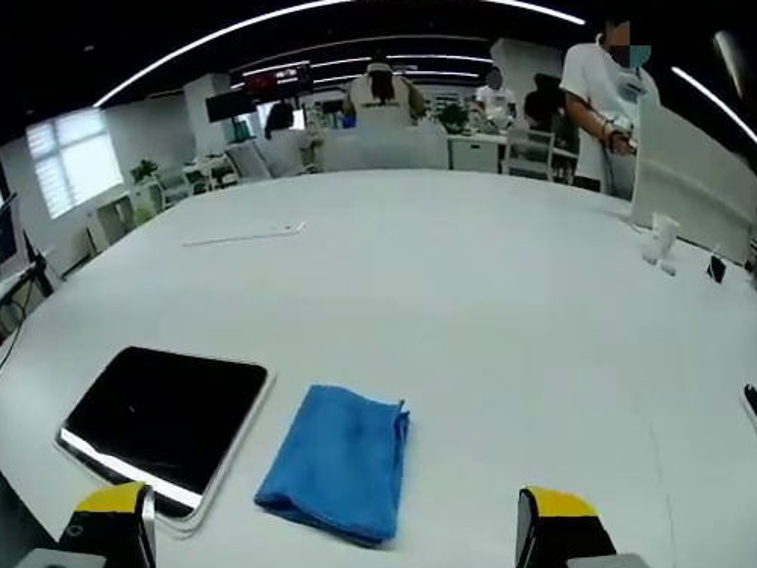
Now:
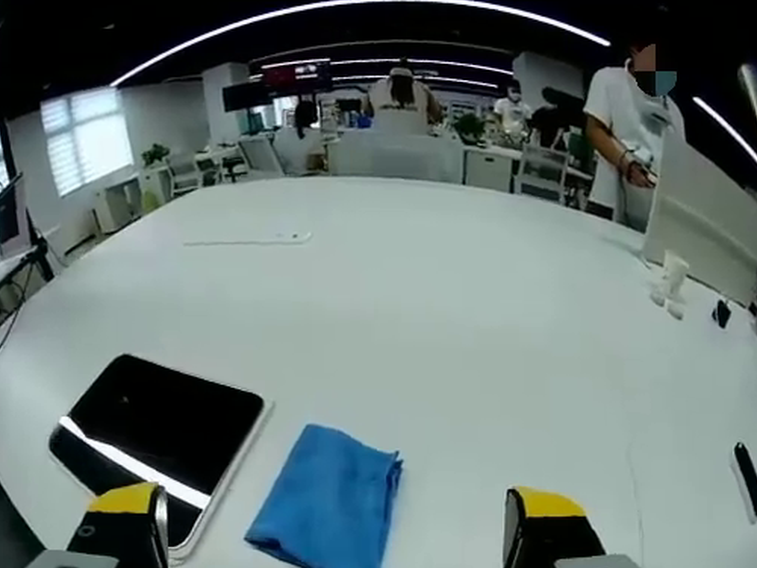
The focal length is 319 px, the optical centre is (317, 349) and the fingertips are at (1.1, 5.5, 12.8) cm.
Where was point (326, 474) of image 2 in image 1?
[332, 431]
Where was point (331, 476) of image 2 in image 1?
[338, 432]
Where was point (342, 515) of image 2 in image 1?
[352, 470]
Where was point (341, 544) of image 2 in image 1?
[353, 498]
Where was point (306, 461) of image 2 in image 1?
[312, 419]
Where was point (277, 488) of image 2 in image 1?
[286, 448]
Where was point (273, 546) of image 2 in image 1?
[283, 505]
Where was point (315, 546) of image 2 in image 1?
[327, 501]
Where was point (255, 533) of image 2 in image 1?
[264, 495]
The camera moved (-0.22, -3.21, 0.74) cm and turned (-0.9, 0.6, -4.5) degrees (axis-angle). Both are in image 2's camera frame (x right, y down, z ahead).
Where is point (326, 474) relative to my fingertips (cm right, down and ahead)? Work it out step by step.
Same point in image 1: (332, 431)
Lens distortion: too large to triangulate
Depth by eye ~ 20.1 cm
Right of the camera ~ 0.6 cm
Down from the camera ~ 8.4 cm
Offset = (right, down, depth) - fingertips = (0.6, 8.4, 20.1) - (1.1, 5.5, 12.8) = (-0.5, 2.9, 7.3) cm
Between the fingers? no
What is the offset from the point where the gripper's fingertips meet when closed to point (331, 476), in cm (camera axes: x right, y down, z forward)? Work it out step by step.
Same point in image 1: (338, 432)
Lens distortion: too large to triangulate
Depth by eye ~ 19.9 cm
Right of the camera ~ 0.9 cm
Down from the camera ~ 8.4 cm
Offset = (right, down, depth) - fingertips = (0.9, 8.4, 19.9) - (1.1, 5.5, 12.8) = (-0.2, 2.9, 7.1) cm
Between the fingers? no
